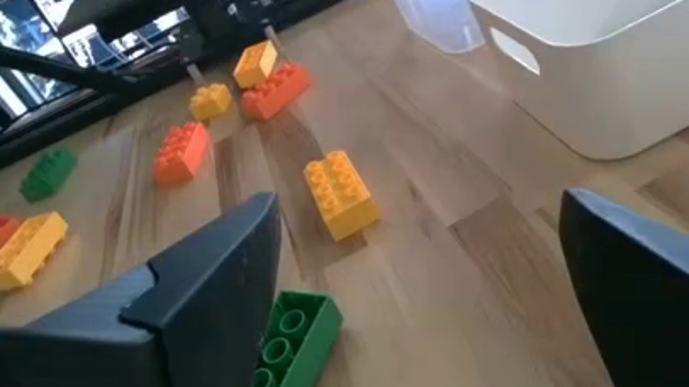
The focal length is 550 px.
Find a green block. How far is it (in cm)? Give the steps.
Pixel: (44, 182)
Edge pixels: (30, 200), (66, 151)
Span in pixels = √((66 − 30)² + (200 − 151)²) = 61 px
Real span ≈ 6.4 cm
Distance = focal length × real span / span in pixels = 550 × 6.4 / 61 = 57.7 cm
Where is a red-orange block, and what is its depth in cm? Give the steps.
Pixel: (270, 97)
Edge pixels: (247, 113), (306, 68)
Span in pixels = √((306 − 247)² + (113 − 68)²) = 74 px
Real span ≈ 7.3 cm
Distance = focal length × real span / span in pixels = 550 × 7.3 / 74 = 54.3 cm
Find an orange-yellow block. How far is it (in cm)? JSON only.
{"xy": [11, 270], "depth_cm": 41.9}
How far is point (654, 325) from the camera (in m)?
0.076
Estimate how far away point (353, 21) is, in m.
0.675
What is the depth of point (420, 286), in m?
0.290
